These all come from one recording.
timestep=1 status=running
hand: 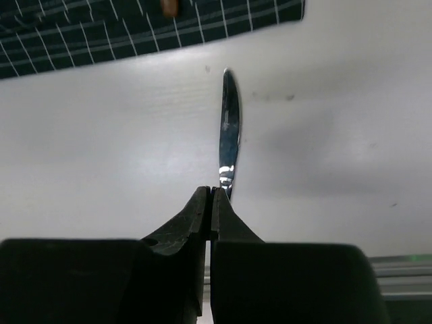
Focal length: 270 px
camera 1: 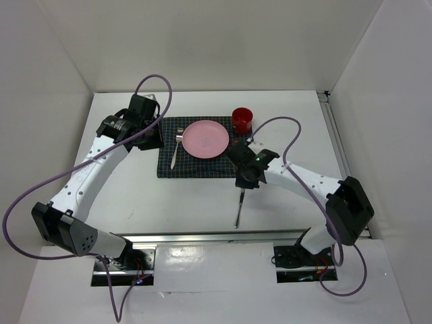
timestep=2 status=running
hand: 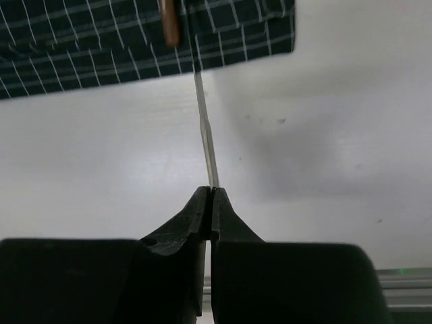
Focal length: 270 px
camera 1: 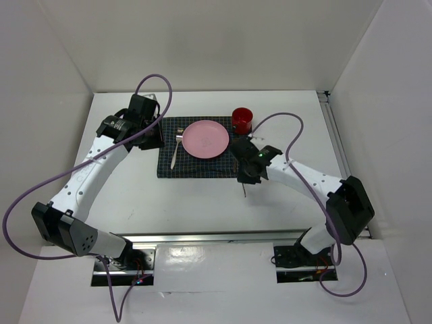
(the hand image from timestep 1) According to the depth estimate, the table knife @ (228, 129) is 21.1 cm from the camera.
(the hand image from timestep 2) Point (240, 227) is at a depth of 8.9 cm.
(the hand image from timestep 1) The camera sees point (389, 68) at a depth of 18.3 cm.
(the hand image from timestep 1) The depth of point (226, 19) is 17.7 cm.
